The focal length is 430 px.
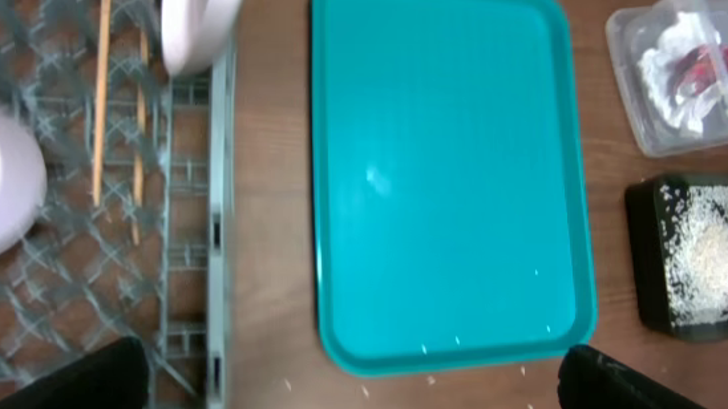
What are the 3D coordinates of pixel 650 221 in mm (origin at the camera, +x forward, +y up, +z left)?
(491, -19, -324)

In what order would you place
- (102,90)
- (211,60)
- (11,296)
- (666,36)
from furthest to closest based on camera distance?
1. (666,36)
2. (102,90)
3. (11,296)
4. (211,60)

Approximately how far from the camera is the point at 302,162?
1.359 feet

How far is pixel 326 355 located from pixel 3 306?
0.853 ft

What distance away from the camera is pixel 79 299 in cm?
33.8

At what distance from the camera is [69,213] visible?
0.341 metres

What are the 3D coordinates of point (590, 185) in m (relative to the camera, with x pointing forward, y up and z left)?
(0.507, 0.022, -0.264)

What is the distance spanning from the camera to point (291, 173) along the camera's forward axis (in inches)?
16.14

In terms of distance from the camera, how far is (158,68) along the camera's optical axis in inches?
14.95

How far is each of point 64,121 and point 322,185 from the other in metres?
0.222

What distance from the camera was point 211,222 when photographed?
11.43 inches

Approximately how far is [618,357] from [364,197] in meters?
0.342

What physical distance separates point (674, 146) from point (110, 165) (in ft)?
2.033

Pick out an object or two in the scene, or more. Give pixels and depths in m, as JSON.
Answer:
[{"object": "teal tray", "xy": [448, 167], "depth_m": 0.456}]

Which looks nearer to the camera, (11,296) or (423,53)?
(11,296)

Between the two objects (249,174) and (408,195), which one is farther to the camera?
(408,195)

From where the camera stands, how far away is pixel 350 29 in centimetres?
44.7

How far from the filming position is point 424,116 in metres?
0.458
